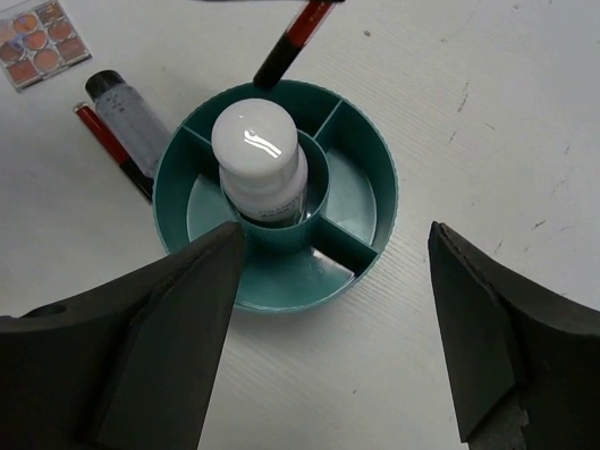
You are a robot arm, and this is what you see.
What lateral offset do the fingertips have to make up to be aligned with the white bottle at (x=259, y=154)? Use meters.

Left 0.033 meters

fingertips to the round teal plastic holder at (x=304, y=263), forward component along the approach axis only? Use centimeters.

About 8.3 centimeters

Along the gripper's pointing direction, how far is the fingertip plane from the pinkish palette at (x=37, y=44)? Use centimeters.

About 24.7 centimeters

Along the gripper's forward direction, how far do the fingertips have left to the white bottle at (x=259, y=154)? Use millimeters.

About 44 millimeters

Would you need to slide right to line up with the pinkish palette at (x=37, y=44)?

No

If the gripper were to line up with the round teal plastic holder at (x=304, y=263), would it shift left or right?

Left

